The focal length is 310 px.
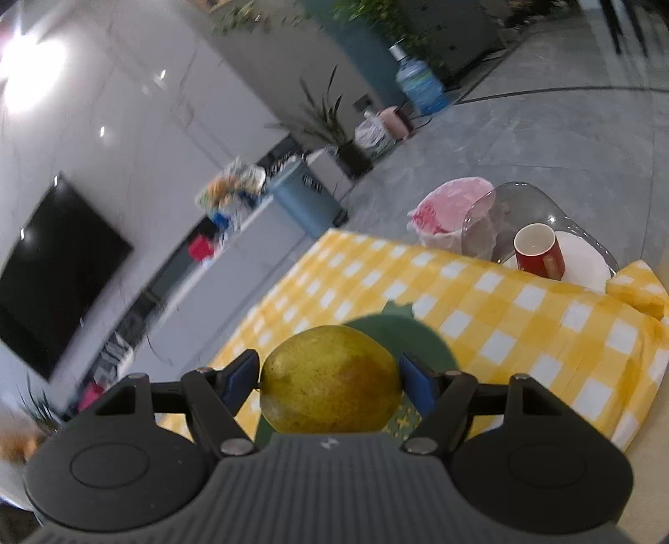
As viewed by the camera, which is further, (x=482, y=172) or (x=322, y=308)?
(x=482, y=172)

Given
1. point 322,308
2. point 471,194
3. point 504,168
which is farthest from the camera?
point 504,168

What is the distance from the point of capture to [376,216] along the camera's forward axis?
4.754 feet

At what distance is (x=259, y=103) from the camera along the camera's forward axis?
67.73 inches

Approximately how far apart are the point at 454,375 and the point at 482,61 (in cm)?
322.4

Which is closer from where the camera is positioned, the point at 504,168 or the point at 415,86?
the point at 504,168

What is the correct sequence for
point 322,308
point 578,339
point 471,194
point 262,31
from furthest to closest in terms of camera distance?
point 262,31
point 471,194
point 322,308
point 578,339

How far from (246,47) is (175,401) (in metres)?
2.21

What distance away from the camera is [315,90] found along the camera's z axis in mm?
1842

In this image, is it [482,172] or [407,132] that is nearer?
[482,172]

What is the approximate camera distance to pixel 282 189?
1477mm

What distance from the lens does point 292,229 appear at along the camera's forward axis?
175.1cm

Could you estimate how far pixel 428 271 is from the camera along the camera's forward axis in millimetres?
374

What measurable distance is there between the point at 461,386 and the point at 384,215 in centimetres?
138.0

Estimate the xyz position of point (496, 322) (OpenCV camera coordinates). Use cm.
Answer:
(15.8, 3.8, 26.6)

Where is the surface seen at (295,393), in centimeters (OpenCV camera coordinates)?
(-1.2, 4.1, 11.2)

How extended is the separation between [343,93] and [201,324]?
1.79 metres

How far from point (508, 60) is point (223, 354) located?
2.88 meters

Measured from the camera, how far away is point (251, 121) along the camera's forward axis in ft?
5.70

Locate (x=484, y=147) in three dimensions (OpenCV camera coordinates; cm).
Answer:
(71.4, -62.1, 122.8)

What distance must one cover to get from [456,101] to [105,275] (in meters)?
2.53

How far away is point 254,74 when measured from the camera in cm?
164.7

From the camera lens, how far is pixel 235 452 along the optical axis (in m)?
0.06
